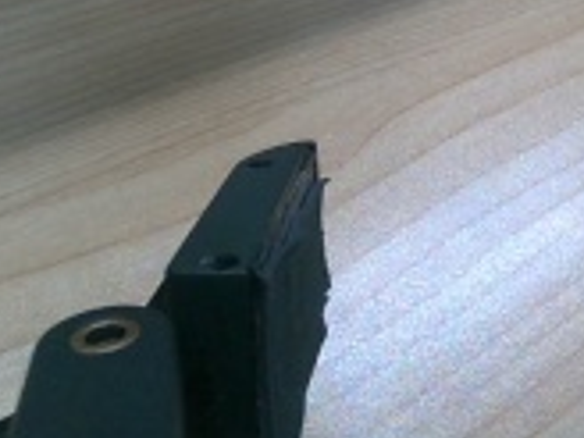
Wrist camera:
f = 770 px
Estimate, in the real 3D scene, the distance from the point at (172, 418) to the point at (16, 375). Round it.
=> 8 cm
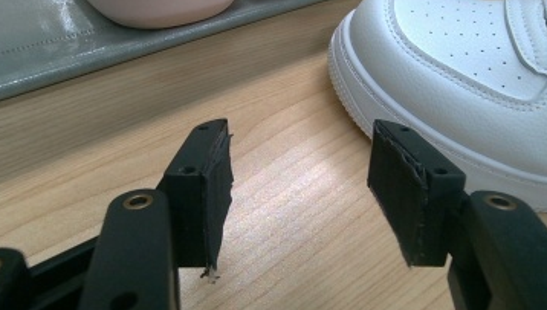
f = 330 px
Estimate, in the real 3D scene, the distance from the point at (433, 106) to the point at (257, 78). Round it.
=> 10 cm
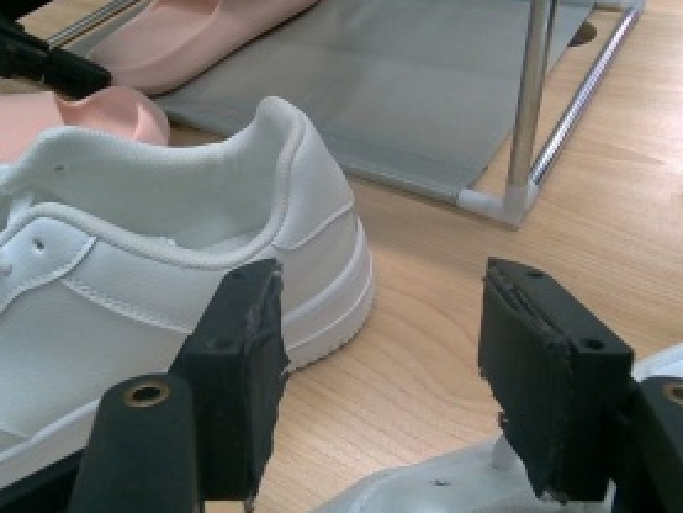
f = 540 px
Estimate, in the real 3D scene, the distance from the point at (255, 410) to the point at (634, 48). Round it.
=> 41 cm
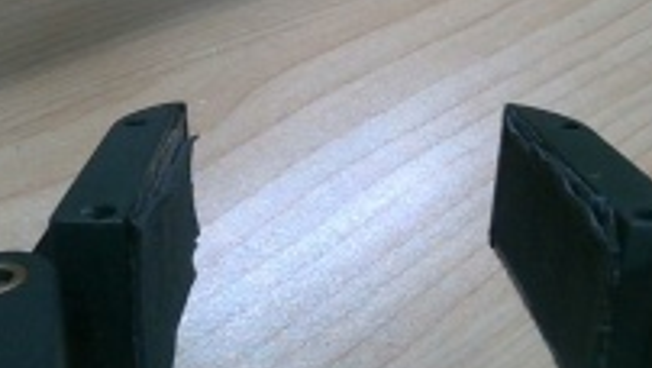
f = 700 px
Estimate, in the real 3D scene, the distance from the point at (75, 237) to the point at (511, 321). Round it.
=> 11 cm
